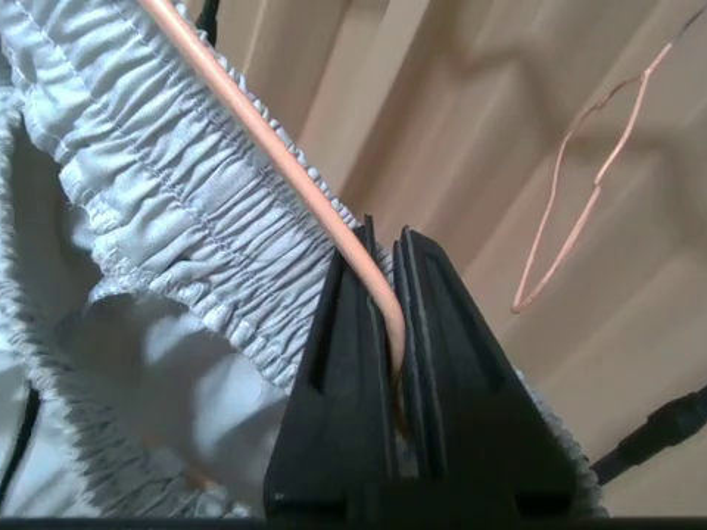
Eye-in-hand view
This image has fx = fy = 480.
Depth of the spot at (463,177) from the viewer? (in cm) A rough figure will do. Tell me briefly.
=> The spot at (463,177) is at a depth of 70 centimetres.
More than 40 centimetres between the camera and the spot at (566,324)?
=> yes
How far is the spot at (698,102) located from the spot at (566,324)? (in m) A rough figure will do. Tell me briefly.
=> The straight-line distance between the spot at (698,102) and the spot at (566,324) is 0.33 metres.
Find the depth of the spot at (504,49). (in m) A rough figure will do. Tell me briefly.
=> The spot at (504,49) has a depth from the camera of 0.60 metres.
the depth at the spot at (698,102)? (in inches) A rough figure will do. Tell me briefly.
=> Relative to the camera, the spot at (698,102) sits at a depth of 21 inches.
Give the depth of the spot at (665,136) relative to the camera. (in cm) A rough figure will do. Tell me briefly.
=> Along the camera's viewing axis, the spot at (665,136) is 57 centimetres out.
